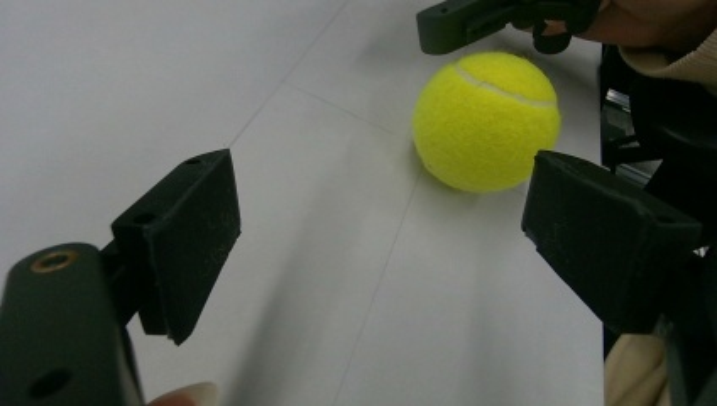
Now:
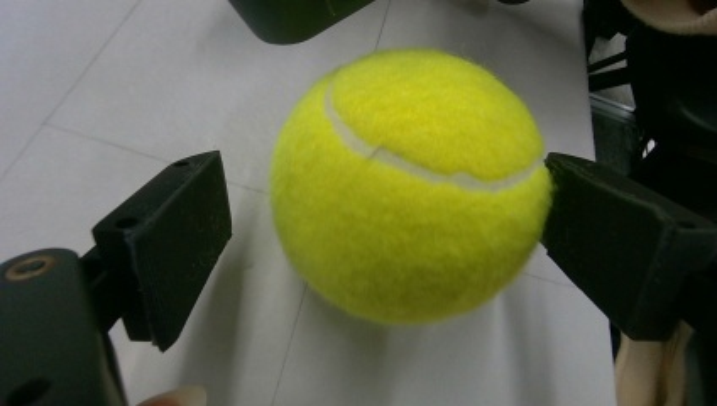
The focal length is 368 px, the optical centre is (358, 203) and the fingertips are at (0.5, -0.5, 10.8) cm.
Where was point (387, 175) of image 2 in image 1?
[486, 92]
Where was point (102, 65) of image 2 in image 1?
[309, 57]
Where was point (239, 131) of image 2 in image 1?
[380, 101]
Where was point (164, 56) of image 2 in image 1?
[340, 58]
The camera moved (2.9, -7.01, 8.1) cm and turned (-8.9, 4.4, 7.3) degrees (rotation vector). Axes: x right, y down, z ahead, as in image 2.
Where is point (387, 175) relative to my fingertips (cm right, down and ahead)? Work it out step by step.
Match in image 1: (486, 92)
Lens distortion: small
With the camera's turn undone = (486, 92) rotated by (8.9, -4.4, -7.3) degrees = (443, 15)
Shift in y = 15 - 175 = -160 px
Pixels from centre = 15 - 203 = -188 px
Depth = (focal length × move down - pixels from centre × move ahead) / shift = (368 × (-7.01) - (-188) × 8.1) / (-160) = (-2579.68 - (-1522.8)) / (-160) = -1056.88 / (-160) = 6.6 cm
Right of the camera = (x - centre x) × depth / focal length = (387 - 358) × 6.6 / 368 = 0.5 cm
Down from the camera = (y - centre y) × depth / focal length = (175 - 203) × 6.6 / 368 = -0.5 cm
Offset = (right, down, depth) - fingertips = (0.5, -0.5, 6.6) - (0.5, -0.5, 10.8) = (0.0, 0.0, -4.2) cm
Between the fingers? maybe
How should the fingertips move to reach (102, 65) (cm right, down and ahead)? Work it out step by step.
Match in image 1: (309, 57)
Lens distortion: small
With the camera's turn undone = (309, 57) rotated by (8.9, -4.4, -7.3) degrees = (251, -7)
Shift in x = 251 - 102 = 149 px
Pixels from centre = 251 - 358 = -107 px
Depth = (focal length × move right - pixels from centre × move ahead) / shift = (368 × 2.9 - (-107) × 8.1) / 149 = (1067.2 - (-866.7)) / 149 = 1933.9 / 149 = 13.0 cm
Right of the camera ≈ -9.2 cm
Down from the camera ≈ -4.9 cm
Offset = (right, down, depth) - fingertips = (-9.2, -4.9, 13.0) - (0.5, -0.5, 10.8) = (-9.7, -4.4, 2.2) cm
Between the fingers? no
